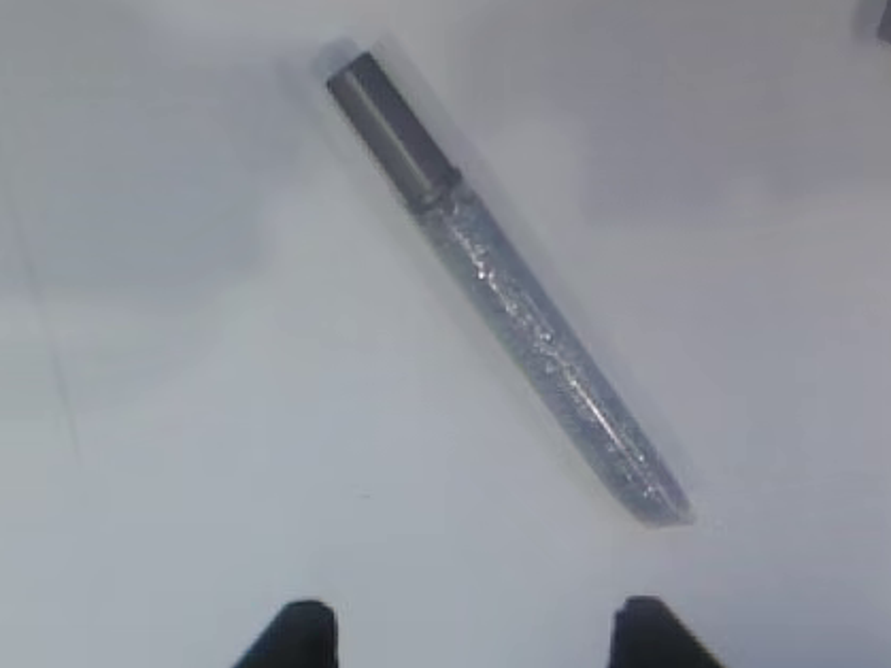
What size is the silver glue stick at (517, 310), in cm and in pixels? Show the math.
Physical size ≈ 12.9 cm
Edge pixels: (346, 65), (668, 525)
Size in pixels = sqrt((668 - 346)^2 + (525 - 65)^2) = 562 px
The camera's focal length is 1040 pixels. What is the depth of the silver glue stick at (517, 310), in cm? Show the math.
Distance = focal length * physical size / size in pixels = 1040 * 12.9 / 562 = 23.9 cm
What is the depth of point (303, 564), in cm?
24.8
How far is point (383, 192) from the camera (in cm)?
22.9
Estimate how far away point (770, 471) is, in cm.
26.3
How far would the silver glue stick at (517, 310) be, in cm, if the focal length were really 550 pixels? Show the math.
Distance = focal length * physical size / size in pixels = 550 * 12.9 / 562 = 12.6 cm
